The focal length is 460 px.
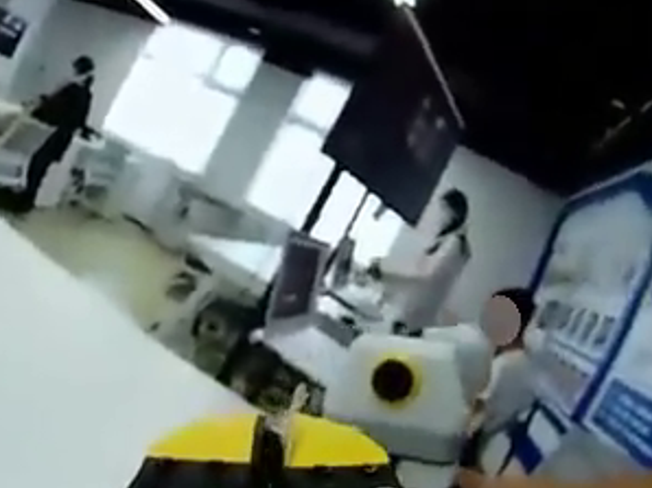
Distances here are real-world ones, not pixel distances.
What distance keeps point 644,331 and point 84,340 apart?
7.522ft

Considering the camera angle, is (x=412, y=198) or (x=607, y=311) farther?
(x=607, y=311)

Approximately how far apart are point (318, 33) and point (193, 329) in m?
2.80

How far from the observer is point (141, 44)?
15.784 ft

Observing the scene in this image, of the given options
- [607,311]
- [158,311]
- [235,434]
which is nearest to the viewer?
[235,434]

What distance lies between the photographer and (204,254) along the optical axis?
2246mm

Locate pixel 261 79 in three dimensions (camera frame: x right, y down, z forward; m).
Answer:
(-0.675, -1.753, 4.719)

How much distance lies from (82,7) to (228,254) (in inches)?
191.20

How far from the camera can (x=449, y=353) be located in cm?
22.3

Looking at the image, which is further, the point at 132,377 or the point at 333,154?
the point at 333,154

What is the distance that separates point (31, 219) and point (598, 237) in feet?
14.09

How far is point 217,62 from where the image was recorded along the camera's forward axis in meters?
4.77

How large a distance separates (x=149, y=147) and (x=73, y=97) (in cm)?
174.5

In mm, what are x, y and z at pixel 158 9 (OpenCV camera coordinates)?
(-1863, -2640, 4520)

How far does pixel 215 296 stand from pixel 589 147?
133.06 inches

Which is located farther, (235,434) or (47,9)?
(47,9)

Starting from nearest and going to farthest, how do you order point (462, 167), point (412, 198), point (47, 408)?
point (47, 408)
point (412, 198)
point (462, 167)

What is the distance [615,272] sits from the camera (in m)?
2.47

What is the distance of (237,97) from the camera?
4.71 meters

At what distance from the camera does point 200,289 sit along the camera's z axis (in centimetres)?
225.9

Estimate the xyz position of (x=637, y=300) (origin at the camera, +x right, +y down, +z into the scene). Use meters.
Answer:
(1.666, 0.346, 2.052)

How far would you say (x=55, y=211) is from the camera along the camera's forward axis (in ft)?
11.90

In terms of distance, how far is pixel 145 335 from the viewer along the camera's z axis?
0.93 m
